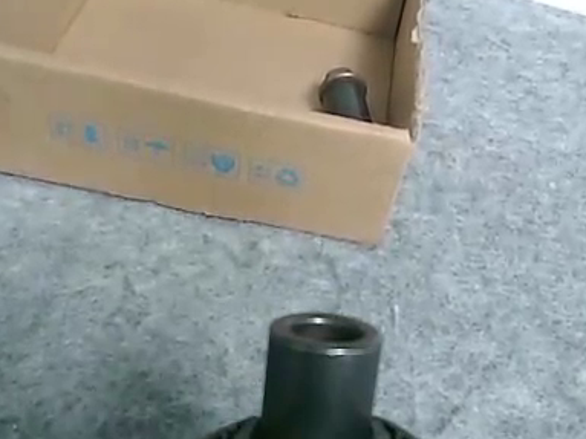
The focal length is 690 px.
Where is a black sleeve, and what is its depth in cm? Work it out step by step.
Position in the image: (322, 399)
Edges: (260, 422), (369, 435)
Apparent span = √((369 − 260)² + (435 − 422)²) = 110 px
Physical span ≈ 1.8 cm
Depth = focal length × physical span / apparent span = 690 × 1.8 / 110 = 11.3 cm
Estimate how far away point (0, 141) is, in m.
0.235
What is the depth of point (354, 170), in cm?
23.0
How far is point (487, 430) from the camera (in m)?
0.218
